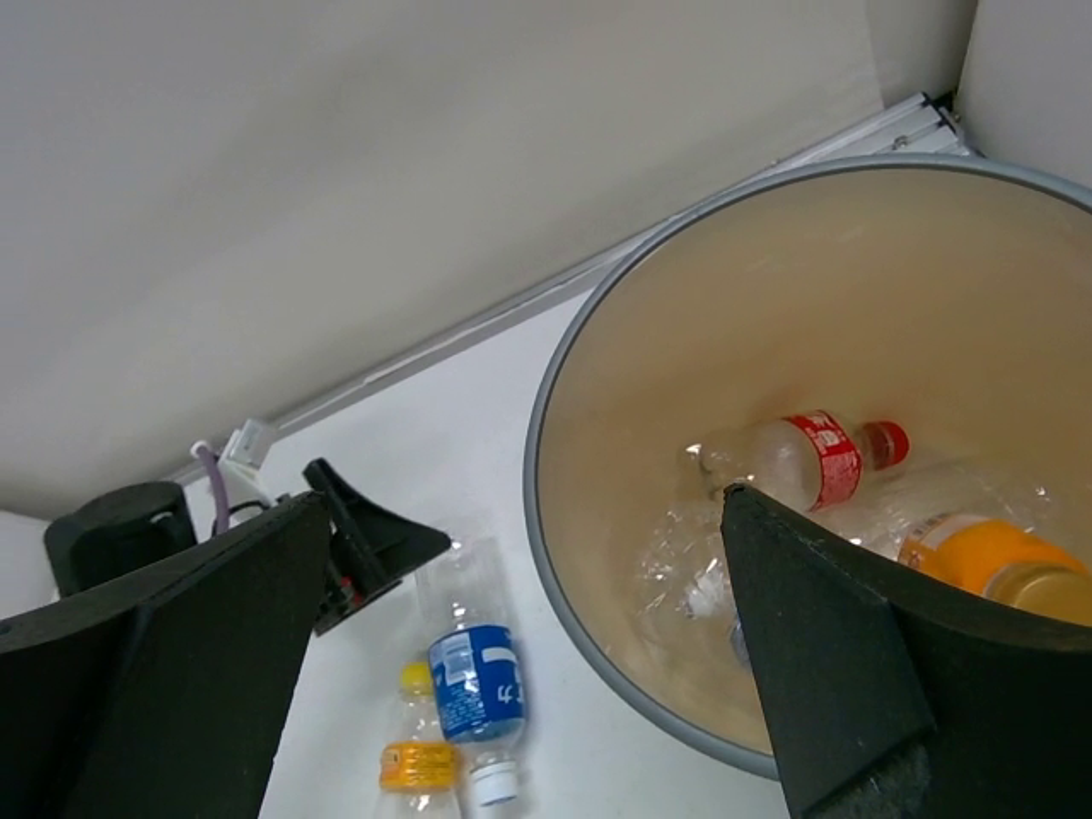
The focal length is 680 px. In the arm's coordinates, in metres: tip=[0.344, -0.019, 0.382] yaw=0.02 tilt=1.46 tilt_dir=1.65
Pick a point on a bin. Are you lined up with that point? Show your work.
Bin: at (908, 289)
Going straight down, the gripper lands at: (817, 716)
Gap right in the picture ≈ 0.107 m
Gap up in the picture ≈ 0.152 m
Picture right, in the arm's axes = (cos(yaw), sin(yaw)) = (cos(0.02), sin(0.02)) = (1.000, 0.020)
Picture up, in the arm's axes = (-sin(yaw), cos(yaw)) = (-0.020, 1.000)
Move = gap right × picture right + gap up × picture up = 0.107 × (1.000, 0.020) + 0.152 × (-0.020, 1.000) = (0.104, 0.154) m
Goal = tip + move = (0.344, -0.019) + (0.104, 0.154) = (0.448, 0.135) m
Length of the move = √(0.104² + 0.154²) = 0.186 m
Lined up (within 0.02 m)? 0.186 ≥ 0.02, so no
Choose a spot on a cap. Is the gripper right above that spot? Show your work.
Cap: at (495, 784)
Going straight down, the gripper lands at: (817, 716)
Gap right in the picture ≈ -0.208 m
Gap up in the picture ≈ -0.031 m
Picture right, in the arm's axes = (cos(yaw), sin(yaw)) = (cos(0.02), sin(0.02)) = (1.000, 0.020)
Picture up, in the arm's axes = (-sin(yaw), cos(yaw)) = (-0.020, 1.000)
Move = gap right × picture right + gap up × picture up = -0.208 × (1.000, 0.020) + (-0.031) × (-0.020, 1.000) = (-0.207, -0.035) m
Goal = tip + move = (0.344, -0.019) + (-0.207, -0.035) = (0.137, -0.054) m
Length of the move = √((-0.207)² + (-0.035)²) = 0.210 m
Lined up (within 0.02 m)? 0.210 ≥ 0.02, so no
